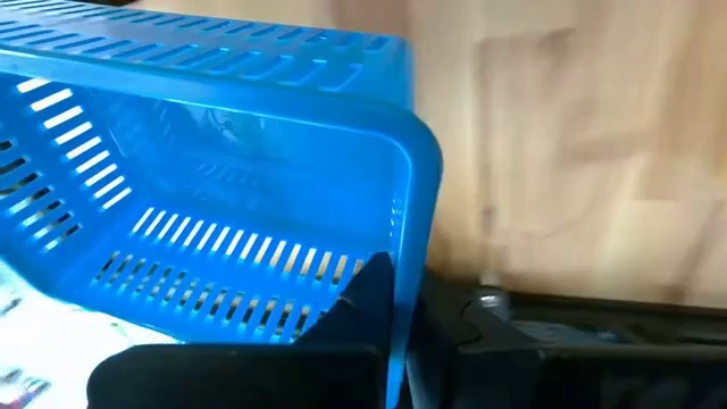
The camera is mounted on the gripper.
Question: Depth to pixel <386, 258>, please. I need it in mm. Leave out the unit.
Answer: 100

Question: Depth to pixel <625, 351>, please. I need it in mm. Leave out the unit.
Answer: 36

Question: Depth to pixel <404, 19>, please. I need it in mm. Leave out the unit.
Answer: 194

Question: Depth to pixel <511, 93>, please. I need it in mm. Leave out the unit.
Answer: 201

Question: Depth to pixel <525, 316>, please. I need it in mm. Leave out the unit.
Answer: 267

